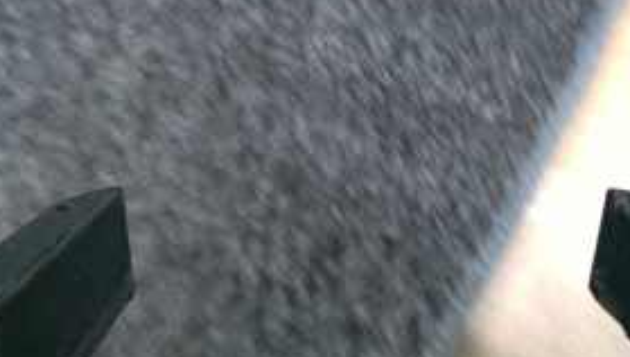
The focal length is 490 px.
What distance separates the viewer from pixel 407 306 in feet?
0.396

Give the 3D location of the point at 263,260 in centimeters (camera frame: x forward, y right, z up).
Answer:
(12.5, -1.3, -2.1)

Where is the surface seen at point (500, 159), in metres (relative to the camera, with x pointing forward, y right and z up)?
(0.141, 0.053, 0.006)

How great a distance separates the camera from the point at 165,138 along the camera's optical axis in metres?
0.136

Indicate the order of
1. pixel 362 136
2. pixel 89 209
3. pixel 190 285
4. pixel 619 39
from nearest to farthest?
1. pixel 89 209
2. pixel 190 285
3. pixel 362 136
4. pixel 619 39

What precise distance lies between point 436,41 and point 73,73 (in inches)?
4.51

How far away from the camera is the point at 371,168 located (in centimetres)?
13.8

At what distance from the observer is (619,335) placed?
0.120 metres

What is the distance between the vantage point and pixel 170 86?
0.490 feet

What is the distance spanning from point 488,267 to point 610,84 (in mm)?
78

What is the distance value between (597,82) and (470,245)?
74mm

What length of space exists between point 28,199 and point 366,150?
89 mm

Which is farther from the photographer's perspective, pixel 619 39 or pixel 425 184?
pixel 619 39

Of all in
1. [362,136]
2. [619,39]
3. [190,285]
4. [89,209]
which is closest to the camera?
[89,209]

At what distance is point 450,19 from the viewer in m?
0.165

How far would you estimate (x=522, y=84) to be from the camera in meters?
0.154

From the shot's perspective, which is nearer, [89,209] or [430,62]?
[89,209]

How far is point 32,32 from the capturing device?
15.8 centimetres

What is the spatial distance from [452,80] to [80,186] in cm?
11.2

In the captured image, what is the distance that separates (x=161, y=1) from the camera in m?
0.165

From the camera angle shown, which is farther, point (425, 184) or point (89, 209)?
point (425, 184)

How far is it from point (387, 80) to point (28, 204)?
0.105m

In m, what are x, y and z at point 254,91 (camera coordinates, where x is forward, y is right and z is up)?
(0.149, -0.019, 0.026)
